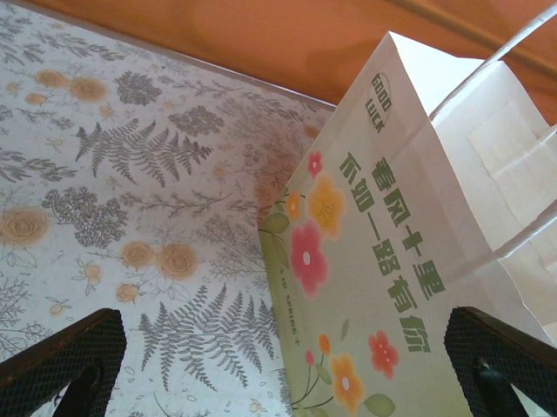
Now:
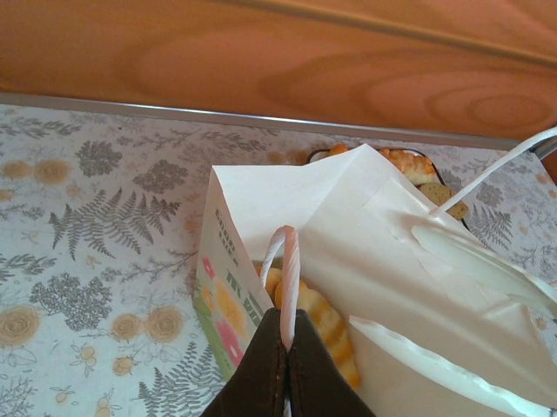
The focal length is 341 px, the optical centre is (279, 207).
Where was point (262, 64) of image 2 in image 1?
[316, 36]
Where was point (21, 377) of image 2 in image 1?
[17, 278]
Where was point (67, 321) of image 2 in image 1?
[76, 235]
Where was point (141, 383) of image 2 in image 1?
[143, 315]
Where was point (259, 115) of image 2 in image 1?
[298, 91]
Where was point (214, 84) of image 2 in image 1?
[264, 48]
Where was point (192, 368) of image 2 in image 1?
[200, 313]
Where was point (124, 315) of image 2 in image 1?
[137, 243]
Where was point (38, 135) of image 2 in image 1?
[81, 53]
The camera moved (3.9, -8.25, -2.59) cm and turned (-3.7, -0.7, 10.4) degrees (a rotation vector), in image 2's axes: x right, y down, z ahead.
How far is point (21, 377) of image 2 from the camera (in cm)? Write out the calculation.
In image 1: (17, 278)
Lens distortion: small
With the camera's turn undone = (17, 278) rotated by (3.7, 0.7, -10.4) degrees = (42, 299)
Shift in y = 299 - 377 = -78 px
Pixels from centre = 299 - 207 = 92 px
Depth = (focal length · move down - pixels from centre · move ahead) / shift = (341 · (-8.25) - 92 · (-2.59)) / (-78) = (-2813.25 - (-238.28)) / (-78) = -2574.97 / (-78) = 33.0 cm
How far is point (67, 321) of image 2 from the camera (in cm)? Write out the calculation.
In image 1: (76, 235)
Lens distortion: small
With the camera's turn undone = (76, 235) rotated by (3.7, 0.7, -10.4) degrees = (89, 248)
Shift in y = 248 - 321 = -73 px
Pixels from centre = 248 - 207 = 41 px
Depth = (focal length · move down - pixels from centre · move ahead) / shift = (341 · (-8.25) - 41 · (-2.59)) / (-73) = (-2813.25 - (-106.19)) / (-73) = -2707.06 / (-73) = 37.1 cm
